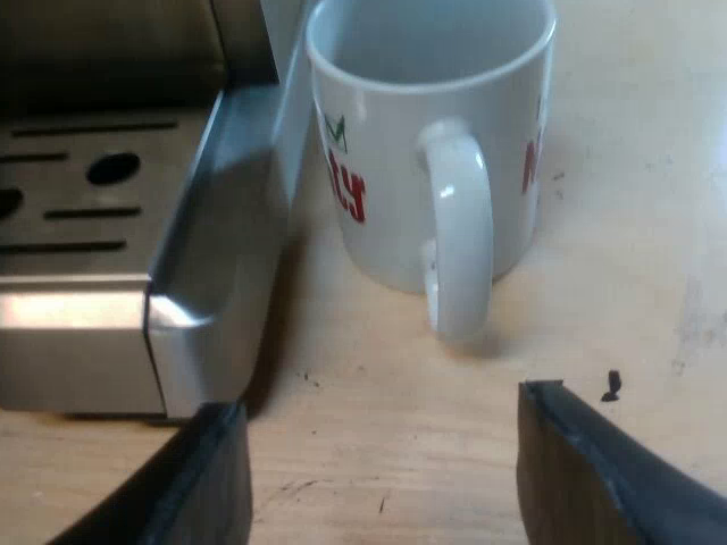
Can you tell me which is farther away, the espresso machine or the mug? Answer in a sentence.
Given the espresso machine and the mug, the farther one from the lens is the espresso machine.
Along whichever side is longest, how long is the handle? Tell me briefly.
In real life, the handle is about 70 mm long.
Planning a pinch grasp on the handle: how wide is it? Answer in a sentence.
The physical width of the handle comes out to 16 mm.
